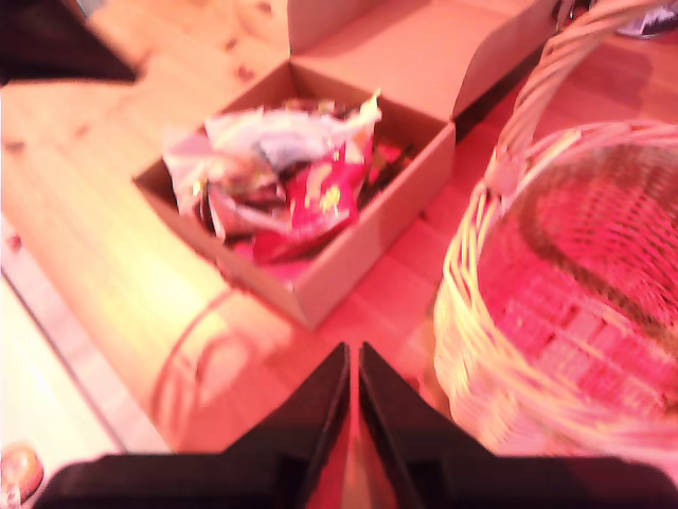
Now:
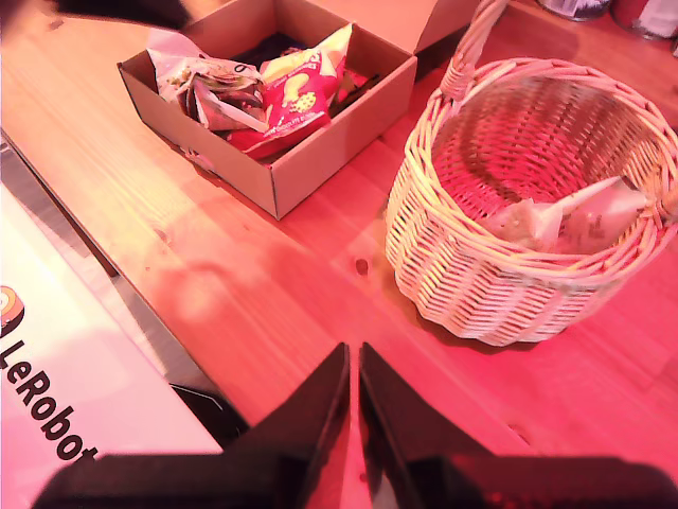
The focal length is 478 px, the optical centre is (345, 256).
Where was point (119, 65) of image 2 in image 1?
[133, 180]
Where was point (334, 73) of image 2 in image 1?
[360, 159]
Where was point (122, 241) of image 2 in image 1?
[144, 374]
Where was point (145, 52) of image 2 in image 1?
[160, 160]
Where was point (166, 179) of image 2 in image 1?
[191, 293]
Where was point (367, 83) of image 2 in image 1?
[399, 157]
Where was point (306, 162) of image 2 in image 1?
[335, 269]
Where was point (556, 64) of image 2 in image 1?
[635, 126]
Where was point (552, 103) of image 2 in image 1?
[634, 167]
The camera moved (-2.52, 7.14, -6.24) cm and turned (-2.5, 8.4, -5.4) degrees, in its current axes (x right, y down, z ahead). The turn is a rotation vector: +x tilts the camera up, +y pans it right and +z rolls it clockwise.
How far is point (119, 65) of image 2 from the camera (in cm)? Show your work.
Same point in image 1: (133, 180)
Lens distortion: small
Without the rotation = (133, 180) rotated by (2.5, -8.4, 5.4) degrees = (50, 126)
Parallax in x = 50 - 119 = -69 px
Pixels from centre = 50 - 345 = -295 px
Depth = (focal length · move right - pixels from centre · move ahead) / parallax = (478 · (-2.52) - (-295) · (-6.24)) / (-69) = (-1204.56 - 1840.8) / (-69) = -3045.36 / (-69) = 44.1 cm
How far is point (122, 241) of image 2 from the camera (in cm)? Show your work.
Same point in image 1: (144, 374)
Lens distortion: small
Without the rotation = (144, 374) rotated by (2.5, -8.4, 5.4) degrees = (48, 336)
Parallax in y = 336 - 241 = 95 px
Pixels from centre = 336 - 256 = 80 px
Depth = (focal length · move down - pixels from centre · move ahead) / parallax = (478 · 7.14 - 80 · (-6.24)) / 95 = (3412.92 - (-499.2)) / 95 = 3912.12 / 95 = 41.2 cm
